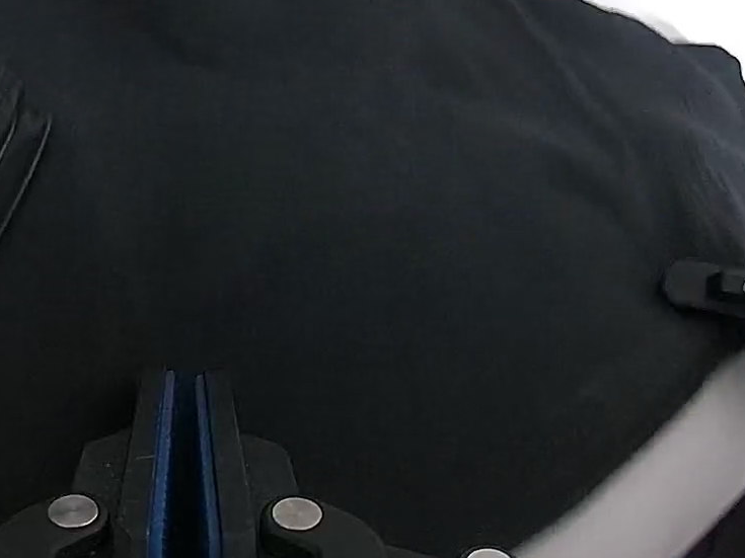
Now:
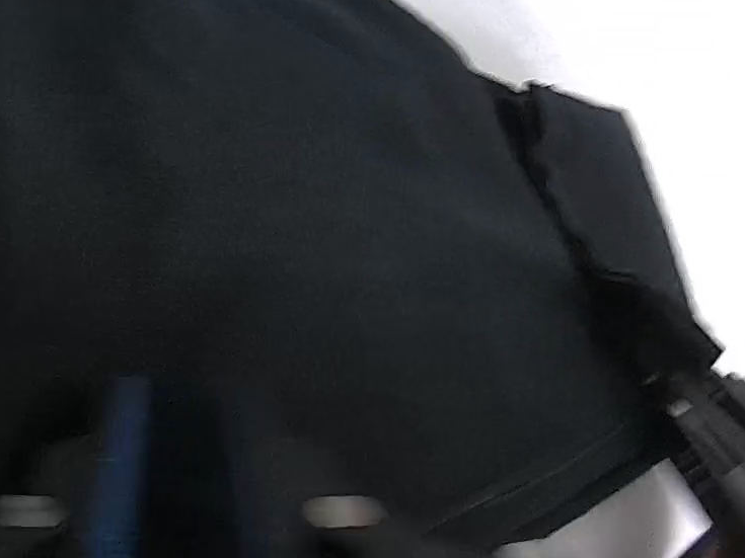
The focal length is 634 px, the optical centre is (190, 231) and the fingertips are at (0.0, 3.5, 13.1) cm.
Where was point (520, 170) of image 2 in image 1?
[564, 75]
